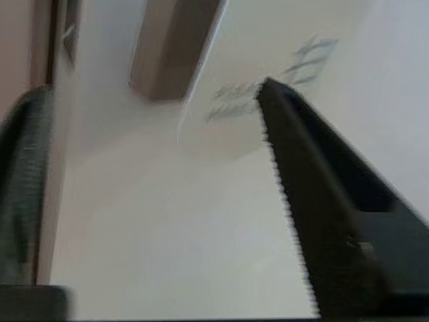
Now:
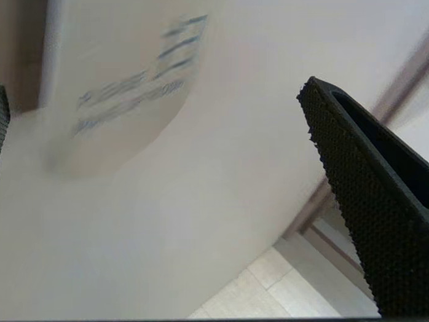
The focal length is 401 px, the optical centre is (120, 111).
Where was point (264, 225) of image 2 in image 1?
hidden
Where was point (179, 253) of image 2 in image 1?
[257, 286]
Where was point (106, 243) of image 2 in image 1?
[189, 252]
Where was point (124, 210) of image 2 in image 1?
[213, 223]
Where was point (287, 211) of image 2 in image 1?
hidden
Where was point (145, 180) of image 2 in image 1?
[239, 199]
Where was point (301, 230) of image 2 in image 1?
hidden
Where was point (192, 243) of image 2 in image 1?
[273, 280]
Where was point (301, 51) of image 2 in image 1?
out of view
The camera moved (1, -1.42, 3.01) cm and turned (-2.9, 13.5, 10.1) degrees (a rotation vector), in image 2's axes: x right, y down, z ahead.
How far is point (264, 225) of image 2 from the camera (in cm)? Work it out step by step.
Same point in image 1: hidden, so can't triangulate
Depth by eye ≈ 89.0 cm
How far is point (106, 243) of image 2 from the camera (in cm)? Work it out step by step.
Same point in image 1: (189, 252)
Lens distortion: small
Corrected for the turn = (189, 252) rotated by (2.9, -13.5, -10.1) degrees = (115, 222)
Shift in y = 222 - 243 = -21 px
Pixels from centre = 222 - 111 = 111 px
Depth = (focal length · move down - pixels from centre · move ahead) / shift = (401 · (-1.42) - 111 · 3.01) / (-21) = (-569.42 - 334.11) / (-21) = -903.53 / (-21) = 43.0 cm
